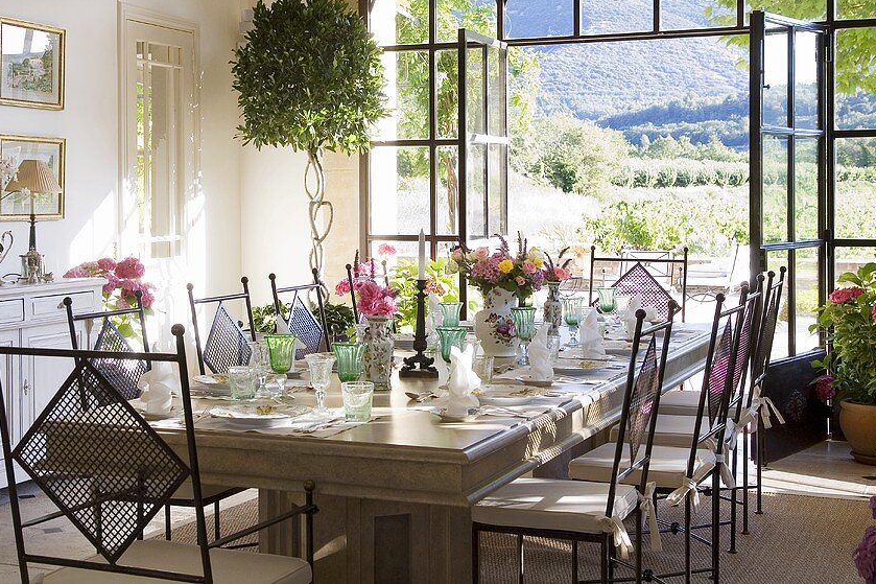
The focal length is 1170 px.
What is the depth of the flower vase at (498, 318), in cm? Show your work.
Edges: (495, 288), (496, 357)
True size ≈ 27.7 cm
Size in the image = sqrt((496 - 495)^2 + (357 - 288)^2) = 69 px
Distance = focal length * true size / size in the image = 1170 * 27.7 / 69 = 469.7 cm
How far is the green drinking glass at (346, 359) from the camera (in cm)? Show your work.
Edges: (348, 341), (348, 382)
True size ≈ 12.3 cm
Size in the image = 382 - 341 = 41 px
Distance = focal length * true size / size in the image = 1170 * 12.3 / 41 = 351.0 cm
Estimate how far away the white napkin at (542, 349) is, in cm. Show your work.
Edges: (541, 324), (545, 383)
True size ≈ 19.7 cm
Size in the image = sqrt((545 - 541)^2 + (383 - 324)^2) = 59 px
Distance = focal length * true size / size in the image = 1170 * 19.7 / 59 = 390.7 cm
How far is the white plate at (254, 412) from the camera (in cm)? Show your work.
Edges: (210, 409), (306, 415)
True size ≈ 26.8 cm
Size in the image = sqrt((306 - 210)^2 + (415 - 409)^2) = 96 px
Distance = focal length * true size / size in the image = 1170 * 26.8 / 96 = 326.6 cm
